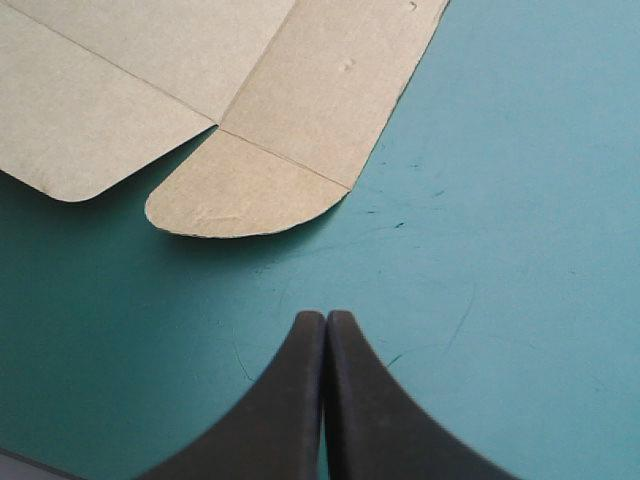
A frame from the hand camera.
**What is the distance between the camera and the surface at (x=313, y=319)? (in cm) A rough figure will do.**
11 cm

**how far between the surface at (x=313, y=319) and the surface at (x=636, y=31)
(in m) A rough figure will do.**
0.29 m

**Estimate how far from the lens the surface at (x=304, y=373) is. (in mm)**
89 mm

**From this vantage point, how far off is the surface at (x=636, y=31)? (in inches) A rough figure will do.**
11 in

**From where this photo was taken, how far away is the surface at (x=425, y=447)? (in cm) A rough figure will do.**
7 cm

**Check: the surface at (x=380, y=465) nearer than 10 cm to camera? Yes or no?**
yes

